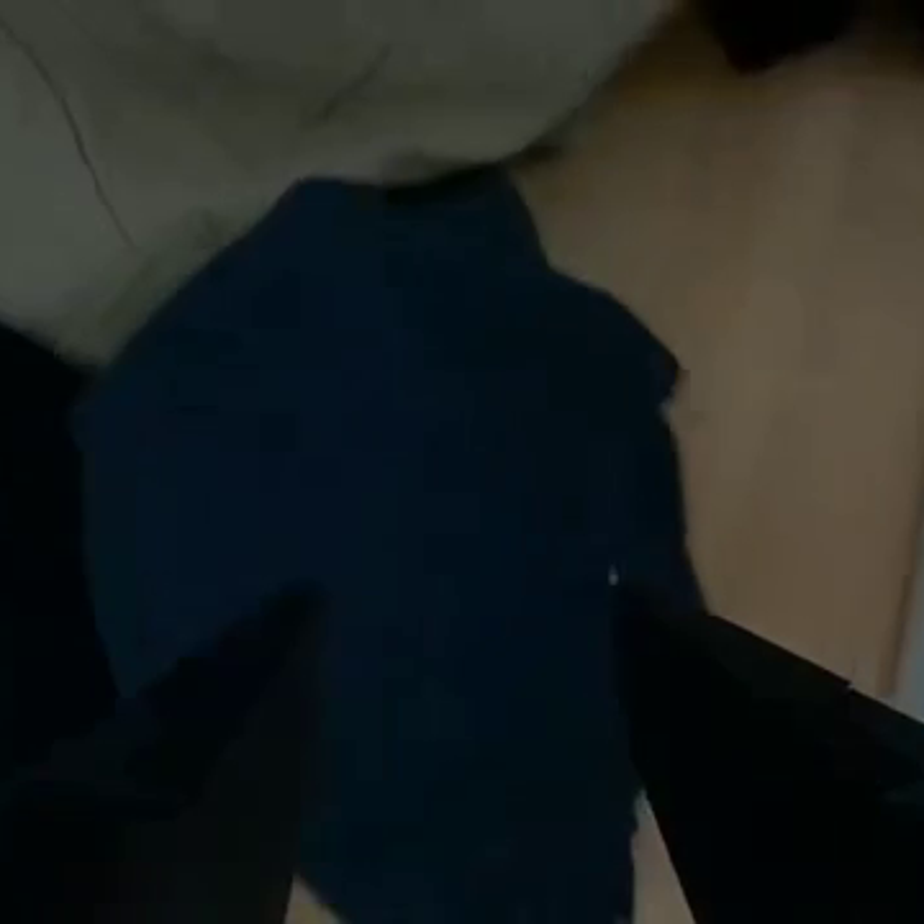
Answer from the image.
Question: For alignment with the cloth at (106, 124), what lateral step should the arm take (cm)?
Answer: 7.3 centimeters to the left.

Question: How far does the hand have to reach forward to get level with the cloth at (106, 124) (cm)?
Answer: Close to 10.2 centimeters.

